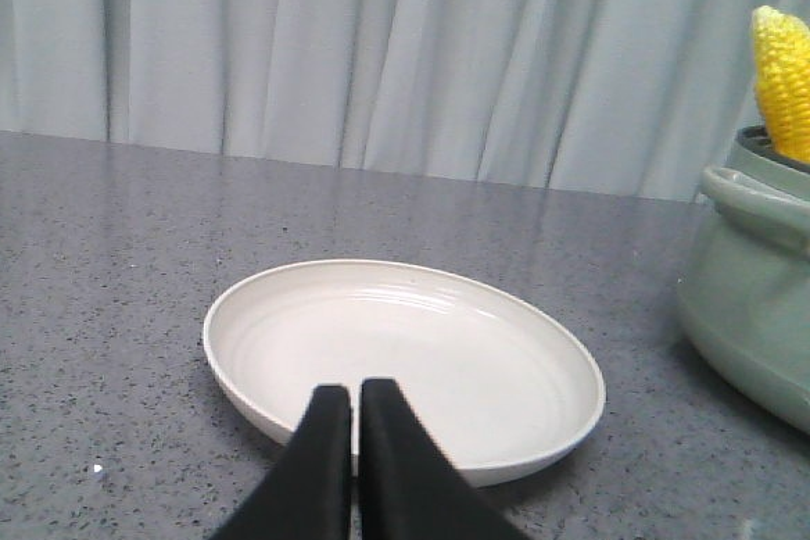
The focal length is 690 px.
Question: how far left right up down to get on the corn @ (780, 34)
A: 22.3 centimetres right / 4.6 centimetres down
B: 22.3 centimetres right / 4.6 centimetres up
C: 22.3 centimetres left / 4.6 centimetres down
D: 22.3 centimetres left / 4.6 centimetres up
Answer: B: 22.3 centimetres right / 4.6 centimetres up

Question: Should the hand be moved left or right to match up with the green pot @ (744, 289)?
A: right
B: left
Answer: A: right

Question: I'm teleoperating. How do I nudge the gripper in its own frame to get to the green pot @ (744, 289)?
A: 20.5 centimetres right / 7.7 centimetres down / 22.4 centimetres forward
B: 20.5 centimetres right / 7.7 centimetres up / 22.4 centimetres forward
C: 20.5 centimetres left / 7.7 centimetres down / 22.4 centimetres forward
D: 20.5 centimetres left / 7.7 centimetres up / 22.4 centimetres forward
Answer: A: 20.5 centimetres right / 7.7 centimetres down / 22.4 centimetres forward

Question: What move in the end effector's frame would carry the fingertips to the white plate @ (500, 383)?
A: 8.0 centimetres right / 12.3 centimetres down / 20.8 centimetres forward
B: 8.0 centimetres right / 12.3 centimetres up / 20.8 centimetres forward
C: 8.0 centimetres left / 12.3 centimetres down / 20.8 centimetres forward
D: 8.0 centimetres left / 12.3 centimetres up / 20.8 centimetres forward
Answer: A: 8.0 centimetres right / 12.3 centimetres down / 20.8 centimetres forward

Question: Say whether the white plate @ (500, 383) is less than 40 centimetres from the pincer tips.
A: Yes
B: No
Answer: A: Yes

